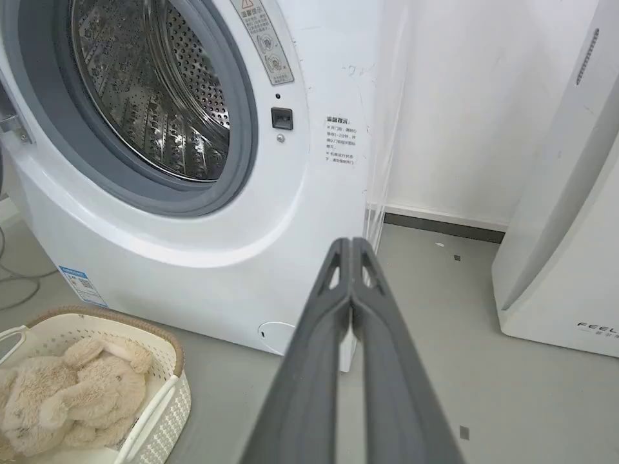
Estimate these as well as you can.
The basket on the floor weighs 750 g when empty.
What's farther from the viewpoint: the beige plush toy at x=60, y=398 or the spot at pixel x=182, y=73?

The spot at pixel x=182, y=73 is deeper.

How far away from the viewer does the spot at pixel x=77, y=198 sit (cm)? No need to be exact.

Close to 55 cm.

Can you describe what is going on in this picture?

A gripper reaches in from the bottom of the view toward a white front-loading machine with its round door open, standing on a grey floor. A cream basket holding something soft, fluffy and beige sits at the lower left. Another white object with lettering on it stands on the right.

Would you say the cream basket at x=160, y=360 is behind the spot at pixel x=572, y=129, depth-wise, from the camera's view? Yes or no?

yes

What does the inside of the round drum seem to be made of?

Shiny perforated metal

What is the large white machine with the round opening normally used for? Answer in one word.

Laundry

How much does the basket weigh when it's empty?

The basket weighs 750 g when empty.

